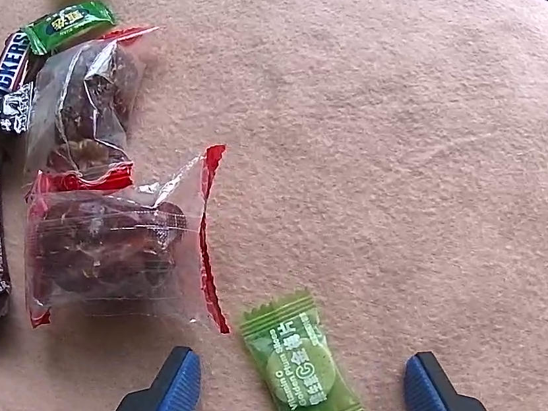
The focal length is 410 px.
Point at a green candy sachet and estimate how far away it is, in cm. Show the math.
Position in the image: (283, 335)
Opposite edges: (268, 386), (332, 358)
Apparent size = sqrt((332 - 268)**2 + (386 - 358)**2) = 70 px
True size ~ 2.2 cm
Distance = focal length * true size / apparent size = 410 * 2.2 / 70 = 12.9 cm
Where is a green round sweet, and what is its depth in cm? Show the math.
Position in the image: (320, 359)
Opposite edges: (269, 384), (332, 361)
Apparent size = sqrt((332 - 269)**2 + (384 - 361)**2) = 67 px
True size ~ 2.1 cm
Distance = focal length * true size / apparent size = 410 * 2.1 / 67 = 12.9 cm
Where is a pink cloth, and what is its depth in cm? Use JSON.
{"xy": [485, 180], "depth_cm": 13.5}
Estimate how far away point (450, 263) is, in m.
0.13
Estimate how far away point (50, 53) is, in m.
0.15
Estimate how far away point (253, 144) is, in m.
0.14
